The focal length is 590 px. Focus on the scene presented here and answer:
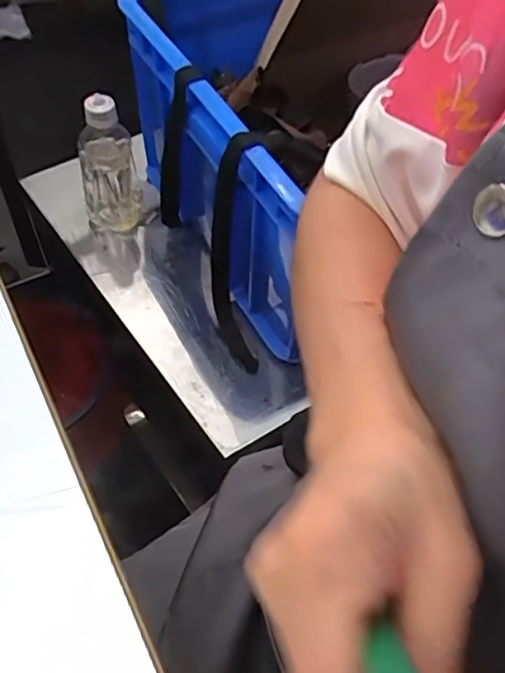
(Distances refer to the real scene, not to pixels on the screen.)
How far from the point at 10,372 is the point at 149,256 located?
418 millimetres

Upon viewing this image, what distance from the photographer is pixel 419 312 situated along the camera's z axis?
0.681 ft

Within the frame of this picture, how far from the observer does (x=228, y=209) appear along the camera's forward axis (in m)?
0.559

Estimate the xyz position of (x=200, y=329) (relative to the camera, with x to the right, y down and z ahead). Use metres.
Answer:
(-0.057, -0.005, 0.637)

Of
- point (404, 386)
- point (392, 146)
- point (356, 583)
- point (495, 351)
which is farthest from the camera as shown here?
point (392, 146)

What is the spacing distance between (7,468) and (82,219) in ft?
1.696

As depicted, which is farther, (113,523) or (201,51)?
(113,523)

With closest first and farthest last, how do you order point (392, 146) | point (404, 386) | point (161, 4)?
1. point (404, 386)
2. point (392, 146)
3. point (161, 4)

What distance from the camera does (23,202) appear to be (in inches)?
31.28

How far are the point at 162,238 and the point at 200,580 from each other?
1.457 ft

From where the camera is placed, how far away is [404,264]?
0.213m

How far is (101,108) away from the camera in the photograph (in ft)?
2.051

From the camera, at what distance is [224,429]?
22.14 inches

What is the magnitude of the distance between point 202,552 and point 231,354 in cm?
27.0

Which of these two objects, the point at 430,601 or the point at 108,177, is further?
the point at 108,177

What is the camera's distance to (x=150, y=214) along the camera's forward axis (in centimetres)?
72.9

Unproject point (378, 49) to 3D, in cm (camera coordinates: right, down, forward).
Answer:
(15.1, -34.1, 76.9)

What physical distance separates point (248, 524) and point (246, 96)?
16.46 inches

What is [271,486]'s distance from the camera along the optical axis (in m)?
0.410

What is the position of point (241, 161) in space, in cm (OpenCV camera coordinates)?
(-1.0, -14.0, 50.6)

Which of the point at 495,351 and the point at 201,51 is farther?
the point at 201,51

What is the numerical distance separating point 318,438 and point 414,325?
0.181 feet

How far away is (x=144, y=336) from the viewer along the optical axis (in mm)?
629
